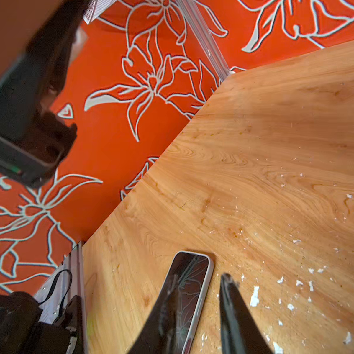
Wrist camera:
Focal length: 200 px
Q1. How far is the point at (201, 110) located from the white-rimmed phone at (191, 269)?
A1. Around 50.8 cm, point to point.

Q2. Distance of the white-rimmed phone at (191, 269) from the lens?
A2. The depth is 28.0 cm.

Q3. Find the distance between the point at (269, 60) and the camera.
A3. It's roughly 56.2 cm from the lens.

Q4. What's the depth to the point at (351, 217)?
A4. Approximately 19.1 cm.

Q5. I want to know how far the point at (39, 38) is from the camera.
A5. About 9.7 cm.

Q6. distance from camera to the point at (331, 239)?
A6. About 19.2 cm.

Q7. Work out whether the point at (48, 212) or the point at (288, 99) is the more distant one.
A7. Probably the point at (48, 212).

